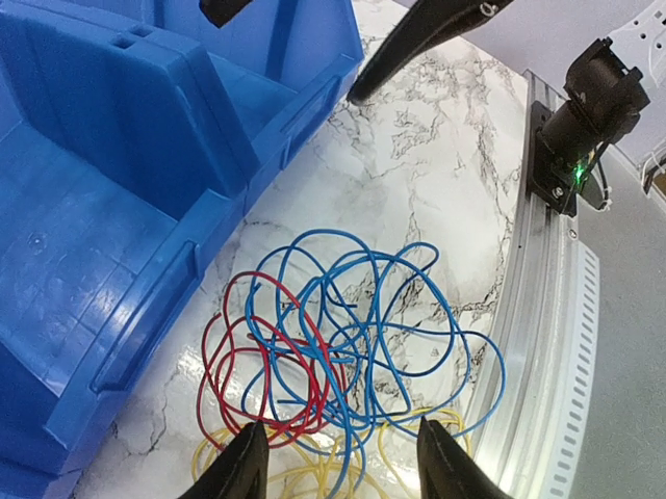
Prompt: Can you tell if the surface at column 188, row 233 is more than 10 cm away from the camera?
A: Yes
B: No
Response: A

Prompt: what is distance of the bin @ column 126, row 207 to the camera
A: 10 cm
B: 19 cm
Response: B

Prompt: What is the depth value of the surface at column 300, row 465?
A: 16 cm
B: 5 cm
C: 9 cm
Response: A

